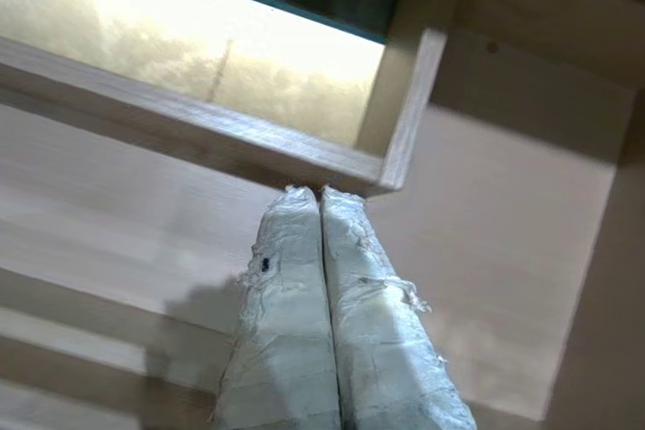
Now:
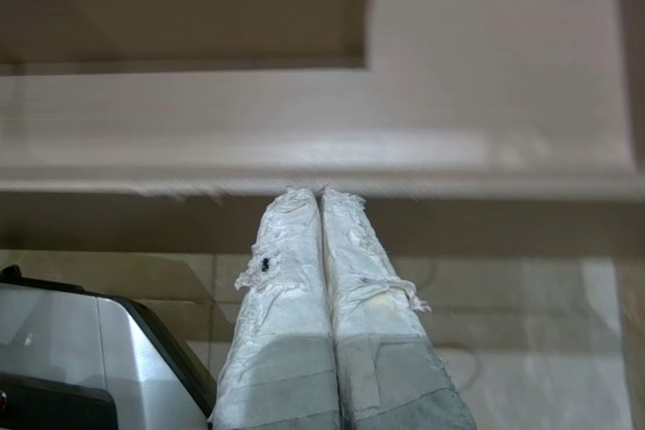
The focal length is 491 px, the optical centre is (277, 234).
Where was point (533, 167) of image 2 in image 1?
[476, 364]
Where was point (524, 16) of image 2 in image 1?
[518, 213]
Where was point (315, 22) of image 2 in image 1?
[325, 183]
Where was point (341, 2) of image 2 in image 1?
[359, 189]
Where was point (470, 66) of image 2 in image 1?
[454, 248]
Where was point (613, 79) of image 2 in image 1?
[570, 301]
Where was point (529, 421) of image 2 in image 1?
out of view
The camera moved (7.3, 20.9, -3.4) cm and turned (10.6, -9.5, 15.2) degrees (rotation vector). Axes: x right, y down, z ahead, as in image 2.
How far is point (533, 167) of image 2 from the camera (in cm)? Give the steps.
In image 1: (476, 364)
Lens distortion: small
Corrected for the turn = (476, 364) rotated by (-10.6, 9.5, -15.2) degrees = (641, 405)
Disparity in y = 405 - 167 = 238 px
Pixels from centre = 405 - 234 = 171 px
Depth = (focal length × move down - pixels from centre × move ahead) / disparity = (491 × 20.9 - 171 × (-3.4)) / 238 = (10261.9 - (-581.4)) / 238 = 10843.3 / 238 = 45.6 cm
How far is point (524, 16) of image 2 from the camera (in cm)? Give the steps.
In image 1: (518, 213)
Lens distortion: small
Corrected for the turn = (518, 213) rotated by (-10.6, 9.5, -15.2) degrees = (624, 225)
Disparity in y = 225 - 16 = 209 px
Pixels from centre = 225 - 234 = -9 px
Depth = (focal length × move down - pixels from centre × move ahead) / disparity = (491 × 20.9 - (-9) × (-3.4)) / 209 = (10261.9 - 30.6) / 209 = 10231.3 / 209 = 49.0 cm
